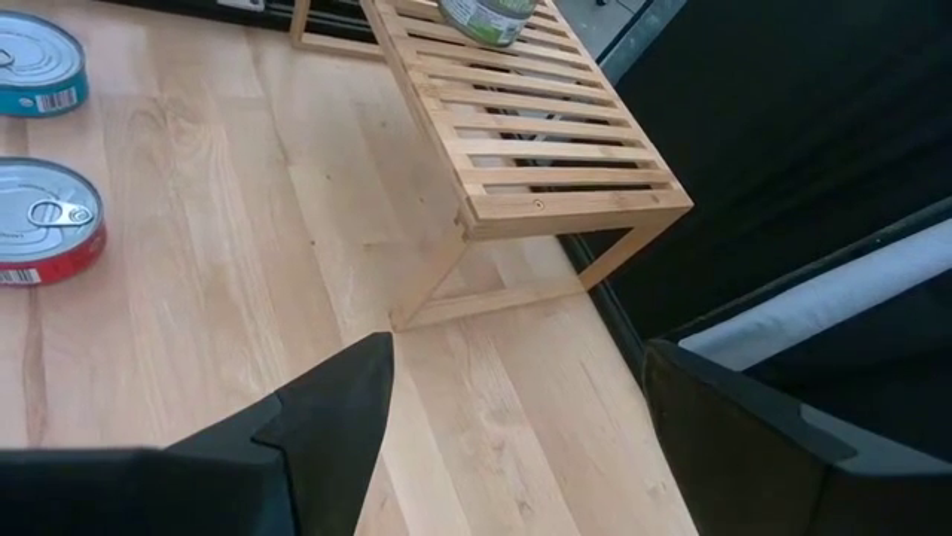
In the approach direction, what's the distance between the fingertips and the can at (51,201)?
About 22.1 centimeters.
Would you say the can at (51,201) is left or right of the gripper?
Left.
